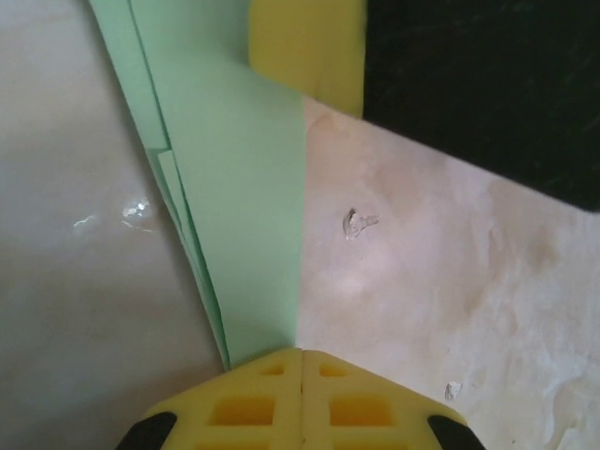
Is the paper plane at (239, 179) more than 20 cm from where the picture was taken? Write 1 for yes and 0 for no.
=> 0
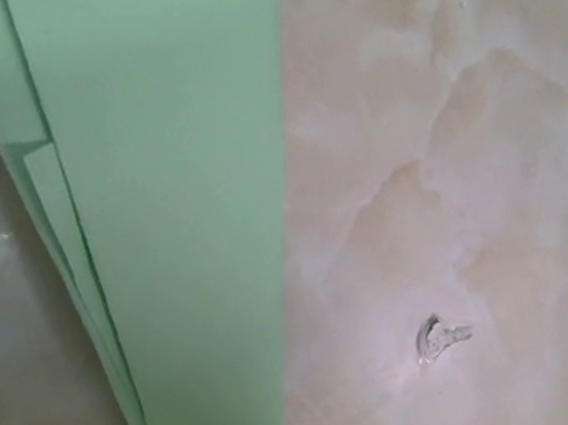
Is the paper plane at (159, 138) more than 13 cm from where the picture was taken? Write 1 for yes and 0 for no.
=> 0
